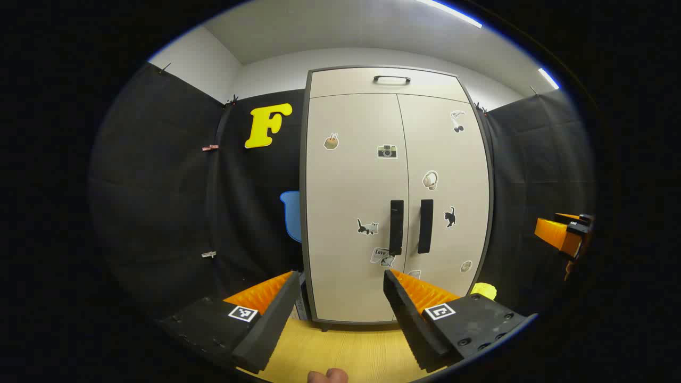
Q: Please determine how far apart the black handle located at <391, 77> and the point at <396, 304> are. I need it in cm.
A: about 59.2cm
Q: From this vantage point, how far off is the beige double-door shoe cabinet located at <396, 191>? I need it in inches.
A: about 15.2in
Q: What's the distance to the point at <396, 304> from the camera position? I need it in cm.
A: about 9.4cm
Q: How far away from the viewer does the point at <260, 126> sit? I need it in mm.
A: about 870mm
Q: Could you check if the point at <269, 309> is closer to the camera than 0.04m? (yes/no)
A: no
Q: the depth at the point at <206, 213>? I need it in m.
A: about 0.792m
